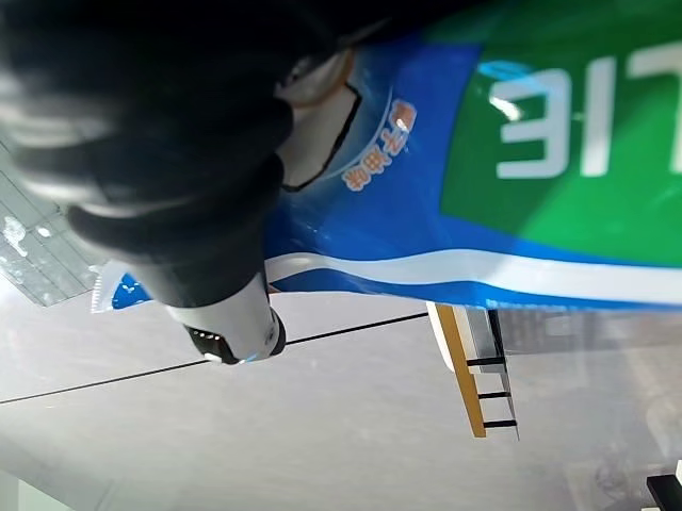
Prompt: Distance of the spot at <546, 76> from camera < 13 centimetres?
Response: Yes.

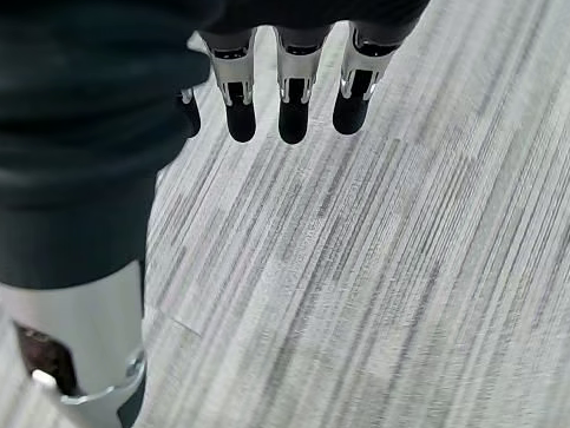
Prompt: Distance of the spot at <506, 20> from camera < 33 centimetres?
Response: No.

